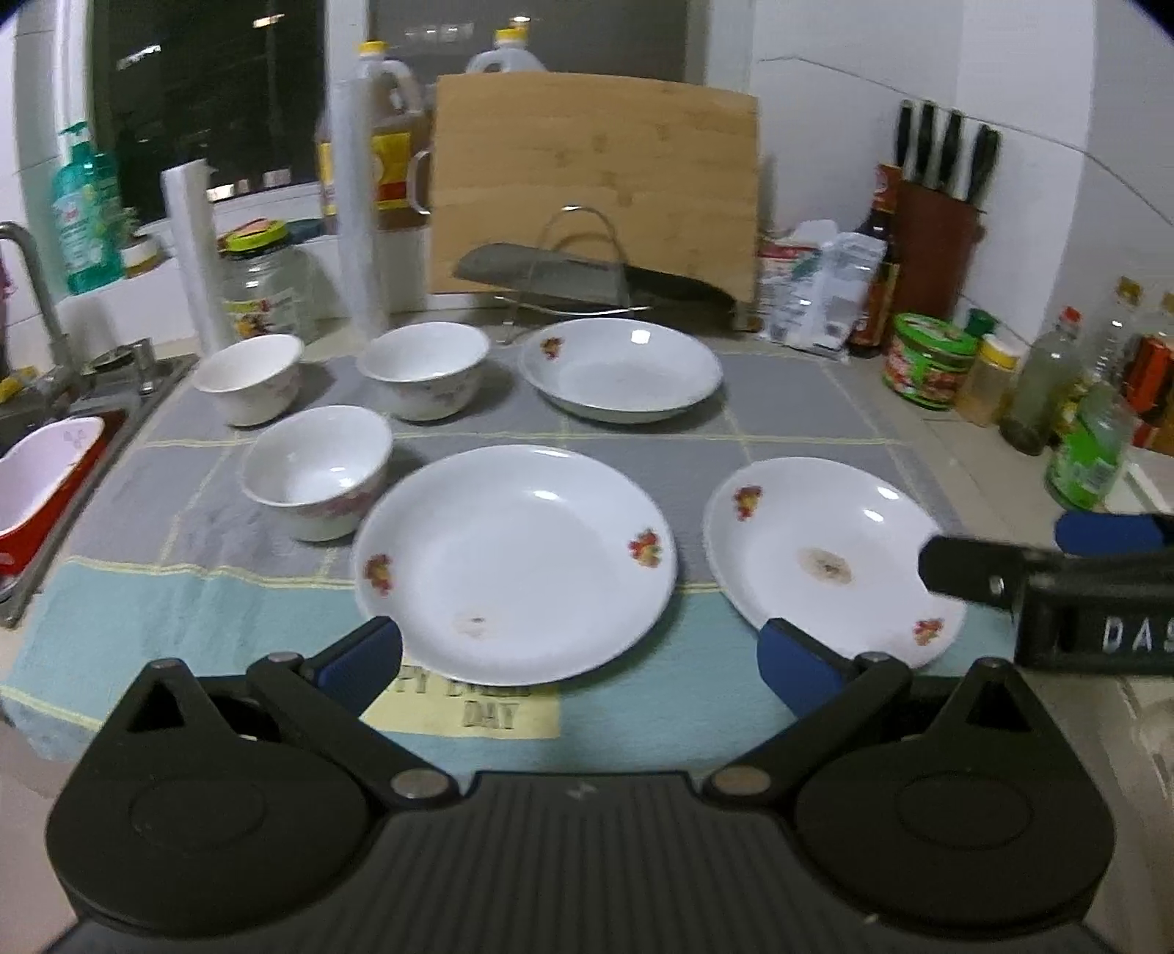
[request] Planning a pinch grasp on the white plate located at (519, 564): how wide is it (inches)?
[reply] Around 7.1 in, I'd say.
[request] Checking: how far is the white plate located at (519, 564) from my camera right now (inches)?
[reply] Somewhere near 12.8 in.
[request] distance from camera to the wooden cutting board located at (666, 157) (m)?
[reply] The depth is 0.495 m.
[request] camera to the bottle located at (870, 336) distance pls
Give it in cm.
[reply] About 57.4 cm from the camera.
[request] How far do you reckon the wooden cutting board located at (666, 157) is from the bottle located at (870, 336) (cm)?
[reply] Approximately 31.7 cm.
